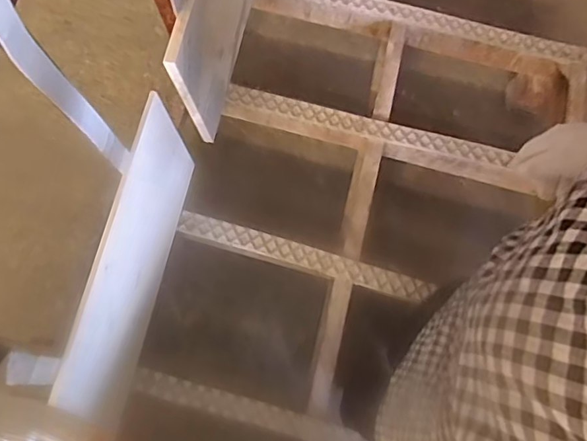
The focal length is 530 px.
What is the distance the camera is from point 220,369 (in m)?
1.180

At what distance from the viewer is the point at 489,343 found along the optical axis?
25.5 centimetres

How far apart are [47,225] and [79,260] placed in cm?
12.3

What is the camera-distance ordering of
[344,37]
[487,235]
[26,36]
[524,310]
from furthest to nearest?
[344,37], [487,235], [26,36], [524,310]

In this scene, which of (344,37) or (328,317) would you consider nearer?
(328,317)

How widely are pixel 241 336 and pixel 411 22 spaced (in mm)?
810

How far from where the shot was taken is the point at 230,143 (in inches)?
49.14

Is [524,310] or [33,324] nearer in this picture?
[524,310]

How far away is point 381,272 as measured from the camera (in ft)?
3.606

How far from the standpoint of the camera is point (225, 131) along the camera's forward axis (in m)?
1.253

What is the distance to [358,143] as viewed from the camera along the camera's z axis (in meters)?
1.191

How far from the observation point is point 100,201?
119.1 centimetres

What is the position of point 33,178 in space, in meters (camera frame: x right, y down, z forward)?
(-0.644, -0.104, 1.200)

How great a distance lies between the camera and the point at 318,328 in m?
1.146

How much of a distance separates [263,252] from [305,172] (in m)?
0.287

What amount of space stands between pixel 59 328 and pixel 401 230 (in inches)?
30.55

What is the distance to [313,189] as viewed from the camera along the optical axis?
4.162ft

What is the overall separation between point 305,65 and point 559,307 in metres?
1.278

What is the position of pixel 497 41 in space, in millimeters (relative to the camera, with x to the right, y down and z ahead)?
(445, -407, 1285)

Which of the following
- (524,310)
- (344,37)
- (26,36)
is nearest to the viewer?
(524,310)

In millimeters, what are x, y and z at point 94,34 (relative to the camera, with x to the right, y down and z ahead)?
(-531, -496, 1309)

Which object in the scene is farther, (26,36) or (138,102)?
(138,102)

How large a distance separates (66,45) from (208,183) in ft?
1.838
